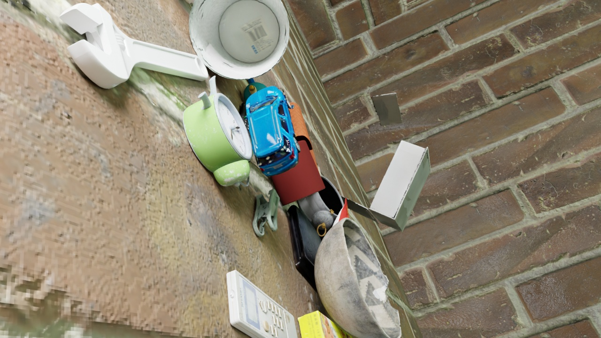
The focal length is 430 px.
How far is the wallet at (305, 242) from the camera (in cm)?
67.7
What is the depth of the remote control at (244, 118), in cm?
63.7
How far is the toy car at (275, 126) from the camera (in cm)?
49.3
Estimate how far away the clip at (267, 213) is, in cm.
54.0
